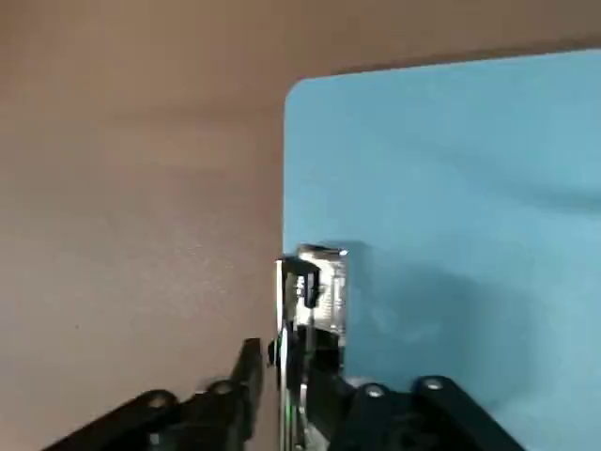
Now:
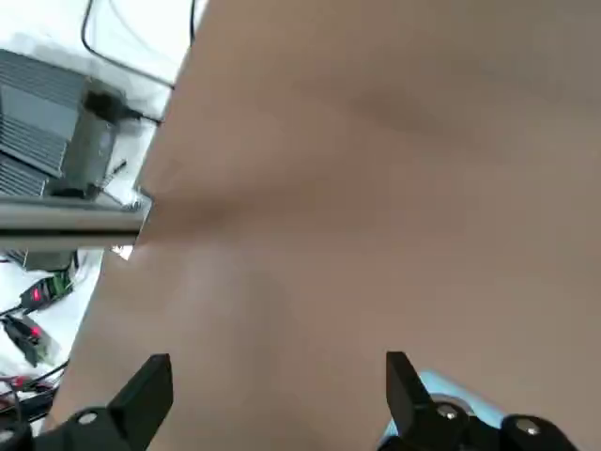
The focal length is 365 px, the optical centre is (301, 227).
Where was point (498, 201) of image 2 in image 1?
out of view
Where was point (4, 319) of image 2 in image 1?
out of view
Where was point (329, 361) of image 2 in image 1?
[143, 155]
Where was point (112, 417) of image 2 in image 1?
on the gripper
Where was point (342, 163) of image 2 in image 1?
out of view
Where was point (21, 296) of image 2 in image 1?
out of view
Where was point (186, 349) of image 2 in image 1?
[12, 263]
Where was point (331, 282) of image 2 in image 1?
[92, 28]
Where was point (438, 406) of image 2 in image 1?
on the gripper
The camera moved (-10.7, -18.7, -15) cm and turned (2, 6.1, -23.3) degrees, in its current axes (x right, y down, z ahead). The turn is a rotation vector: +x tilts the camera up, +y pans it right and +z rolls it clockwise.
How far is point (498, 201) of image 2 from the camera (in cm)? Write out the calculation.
In image 1: out of view, so can't triangulate
Depth by eye: about 28.4 cm
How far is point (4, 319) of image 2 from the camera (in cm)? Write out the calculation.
In image 1: out of view, so can't triangulate
Depth by eye: about 49.7 cm
